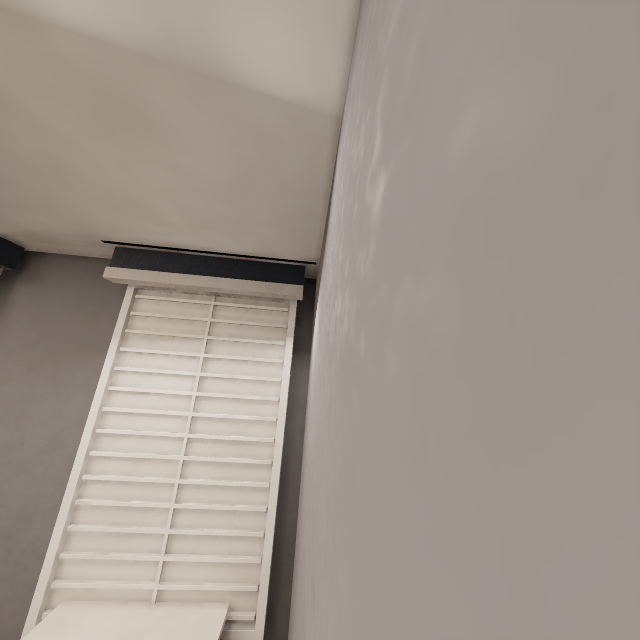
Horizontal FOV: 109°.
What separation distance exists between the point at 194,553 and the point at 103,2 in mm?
2277

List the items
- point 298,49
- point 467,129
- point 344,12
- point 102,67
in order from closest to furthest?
point 467,129
point 344,12
point 298,49
point 102,67

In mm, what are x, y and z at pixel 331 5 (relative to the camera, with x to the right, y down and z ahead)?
(26, -723, 524)

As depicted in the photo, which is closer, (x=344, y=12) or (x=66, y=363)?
(x=344, y=12)

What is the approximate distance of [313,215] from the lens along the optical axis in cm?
120.2

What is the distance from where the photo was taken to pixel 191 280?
5.252 ft

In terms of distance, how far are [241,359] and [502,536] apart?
5.488ft

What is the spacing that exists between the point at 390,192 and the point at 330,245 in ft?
1.95

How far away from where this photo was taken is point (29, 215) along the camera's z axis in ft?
4.51

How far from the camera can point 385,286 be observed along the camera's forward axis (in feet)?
0.58

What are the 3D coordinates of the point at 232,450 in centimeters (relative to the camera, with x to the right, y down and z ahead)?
(-56.8, 84.8, 148.1)

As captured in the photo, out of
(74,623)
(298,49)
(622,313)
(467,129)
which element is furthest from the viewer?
(74,623)

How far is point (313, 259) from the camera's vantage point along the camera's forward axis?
1.64 metres

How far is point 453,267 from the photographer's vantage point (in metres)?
0.09

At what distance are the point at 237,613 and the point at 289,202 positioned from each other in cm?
225.0

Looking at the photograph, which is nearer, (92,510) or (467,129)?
(467,129)

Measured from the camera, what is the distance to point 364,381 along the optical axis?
0.692 feet

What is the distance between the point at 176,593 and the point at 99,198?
2204 millimetres

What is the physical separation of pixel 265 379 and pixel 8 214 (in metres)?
1.85

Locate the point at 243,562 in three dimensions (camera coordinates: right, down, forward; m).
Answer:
(-0.445, 1.411, 1.327)

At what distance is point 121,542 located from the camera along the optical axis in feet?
4.33

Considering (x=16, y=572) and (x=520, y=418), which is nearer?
(x=520, y=418)

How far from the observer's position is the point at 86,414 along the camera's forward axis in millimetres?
1574
